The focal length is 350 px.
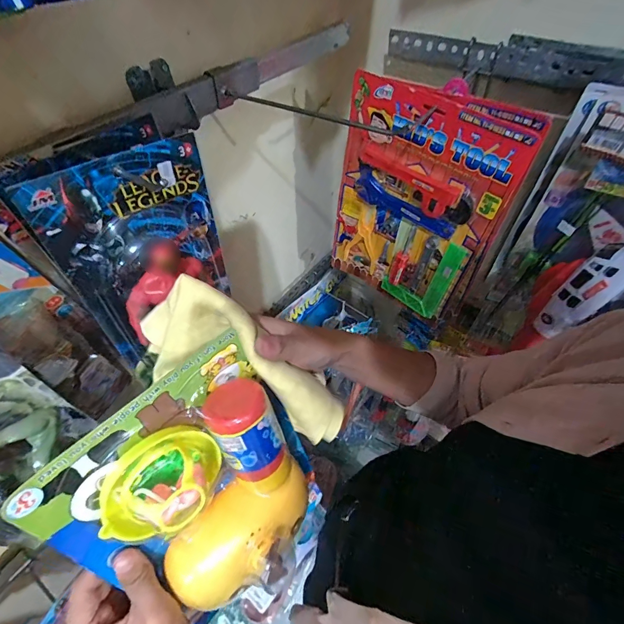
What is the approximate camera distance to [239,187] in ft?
1.960

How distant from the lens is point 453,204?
18.79 inches

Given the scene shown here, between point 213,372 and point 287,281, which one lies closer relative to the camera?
point 213,372

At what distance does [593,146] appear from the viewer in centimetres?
38.5

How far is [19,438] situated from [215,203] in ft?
1.367

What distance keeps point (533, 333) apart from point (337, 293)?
1.939ft

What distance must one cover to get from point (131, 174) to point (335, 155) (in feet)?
1.773

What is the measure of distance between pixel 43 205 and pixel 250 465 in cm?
24.6

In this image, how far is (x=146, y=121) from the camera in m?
0.322

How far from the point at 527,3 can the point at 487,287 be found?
42.2 centimetres

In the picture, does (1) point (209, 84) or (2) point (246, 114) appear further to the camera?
(2) point (246, 114)

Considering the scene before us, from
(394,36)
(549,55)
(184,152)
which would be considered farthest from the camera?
(394,36)

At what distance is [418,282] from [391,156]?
0.221 metres

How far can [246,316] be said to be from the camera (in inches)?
9.93

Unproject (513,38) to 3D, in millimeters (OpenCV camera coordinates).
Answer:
(264, -357, 452)

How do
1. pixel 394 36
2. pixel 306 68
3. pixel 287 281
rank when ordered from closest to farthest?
pixel 394 36 < pixel 306 68 < pixel 287 281

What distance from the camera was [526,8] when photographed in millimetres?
463

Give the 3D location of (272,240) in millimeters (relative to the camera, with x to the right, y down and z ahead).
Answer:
(-87, -155, 753)

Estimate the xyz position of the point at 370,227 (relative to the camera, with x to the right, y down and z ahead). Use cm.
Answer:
(10.6, -15.2, 62.0)

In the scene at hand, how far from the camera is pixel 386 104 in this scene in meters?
0.464

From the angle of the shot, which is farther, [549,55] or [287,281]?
[287,281]

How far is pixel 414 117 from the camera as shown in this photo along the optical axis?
1.489ft

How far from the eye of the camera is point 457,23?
1.778 feet
